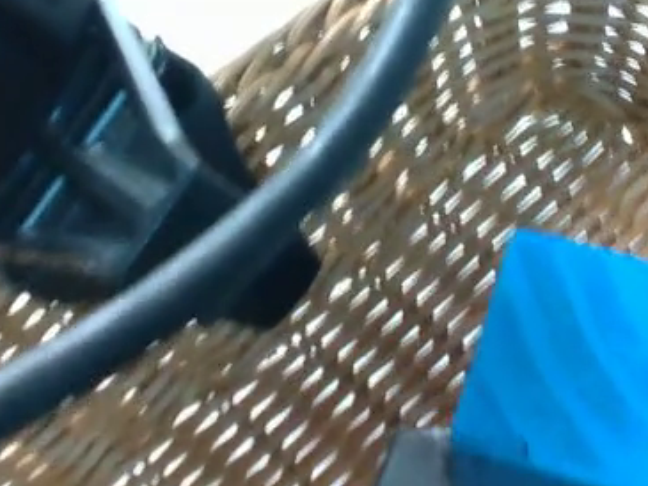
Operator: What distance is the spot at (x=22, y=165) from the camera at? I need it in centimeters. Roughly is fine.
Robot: 19
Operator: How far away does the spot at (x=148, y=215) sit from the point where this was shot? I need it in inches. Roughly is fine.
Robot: 7
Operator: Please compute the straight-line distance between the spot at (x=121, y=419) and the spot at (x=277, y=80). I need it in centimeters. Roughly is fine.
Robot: 10
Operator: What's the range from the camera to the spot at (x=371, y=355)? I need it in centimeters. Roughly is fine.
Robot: 30
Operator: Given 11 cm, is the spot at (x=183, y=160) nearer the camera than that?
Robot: No
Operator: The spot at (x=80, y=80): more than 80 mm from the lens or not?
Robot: Yes
